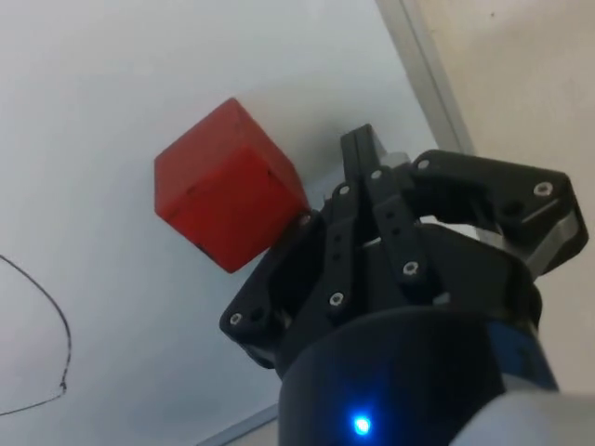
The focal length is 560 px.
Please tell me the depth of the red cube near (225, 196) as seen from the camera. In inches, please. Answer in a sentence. The estimated depth of the red cube near (225, 196) from the camera is 9.2 in.
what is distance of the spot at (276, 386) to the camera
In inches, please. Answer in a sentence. Looking through the camera, the spot at (276, 386) is about 15.7 in away.
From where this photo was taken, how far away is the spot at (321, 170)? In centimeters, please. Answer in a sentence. The spot at (321, 170) appears at a camera distance of 29.7 cm.
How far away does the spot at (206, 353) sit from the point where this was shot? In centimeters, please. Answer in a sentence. Measured from the camera, the spot at (206, 353) is 36.2 cm away.
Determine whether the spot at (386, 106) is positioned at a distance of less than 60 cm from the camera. yes
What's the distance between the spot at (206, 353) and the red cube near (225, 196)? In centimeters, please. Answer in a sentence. The direct distance between the spot at (206, 353) and the red cube near (225, 196) works out to 16.0 cm.
